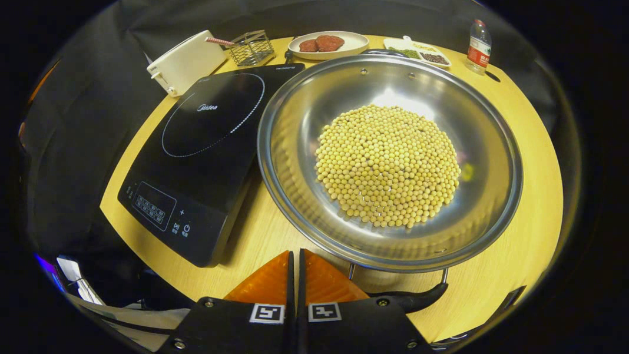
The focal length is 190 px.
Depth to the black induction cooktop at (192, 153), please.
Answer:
About 20.4 centimetres from the camera.
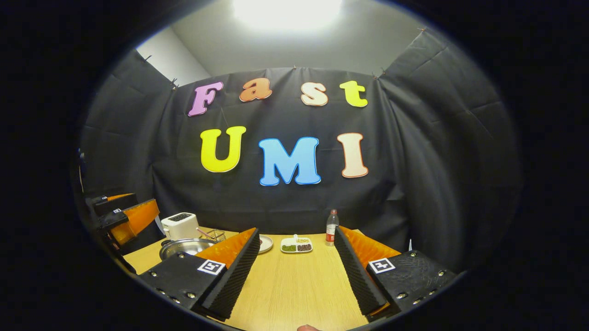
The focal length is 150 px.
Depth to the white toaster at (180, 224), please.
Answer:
About 51.2 centimetres from the camera.
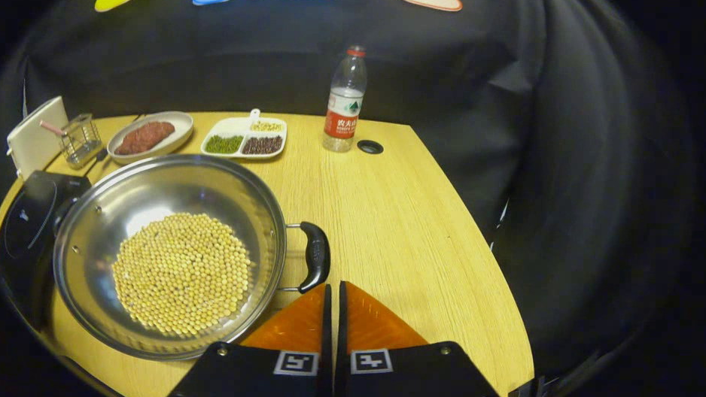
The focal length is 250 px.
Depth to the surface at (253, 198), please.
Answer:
About 23.8 centimetres from the camera.
